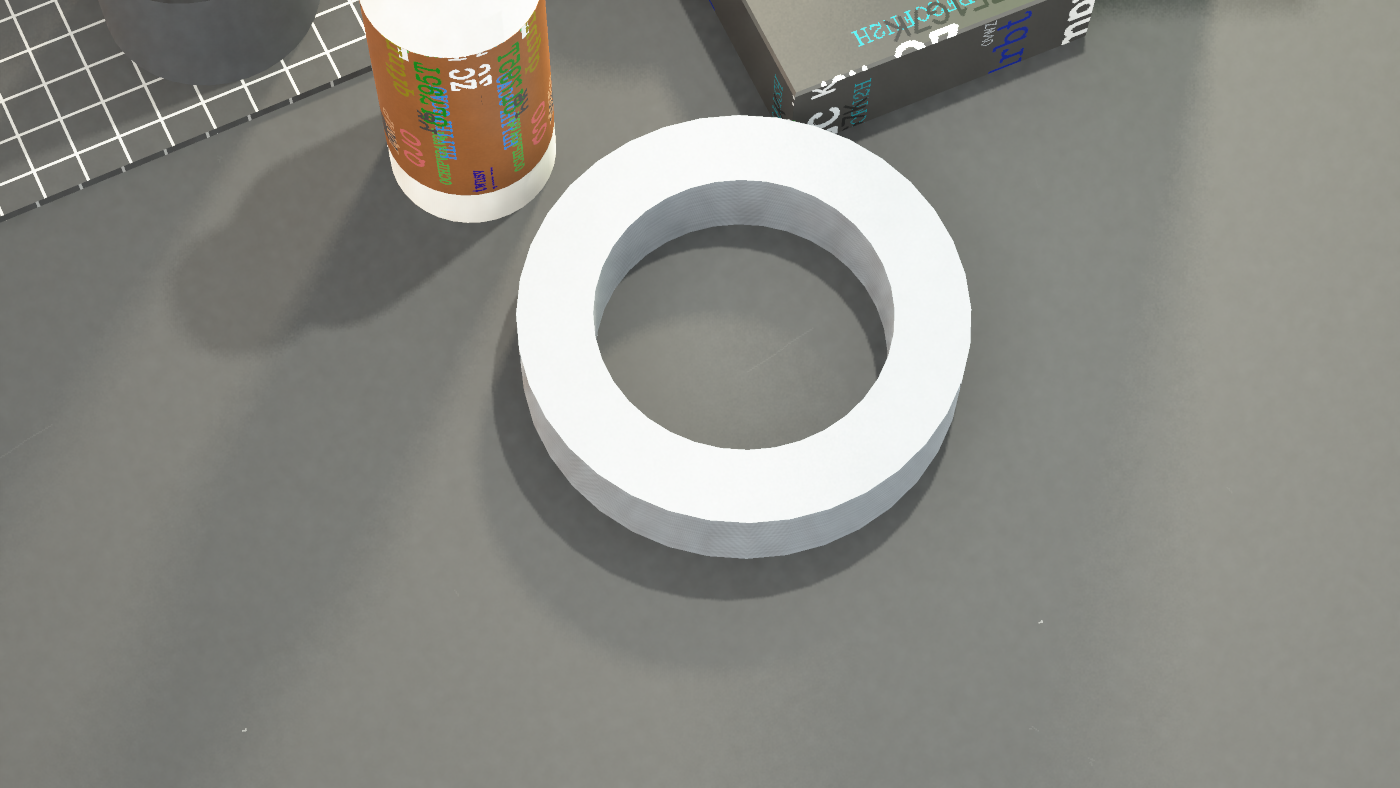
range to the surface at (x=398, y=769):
62.9 cm.
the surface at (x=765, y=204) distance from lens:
68.2 cm.
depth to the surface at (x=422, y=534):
65.5 cm.
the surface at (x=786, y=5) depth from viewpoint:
68.7 cm.
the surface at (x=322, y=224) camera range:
69.2 cm.
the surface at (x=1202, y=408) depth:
67.2 cm.
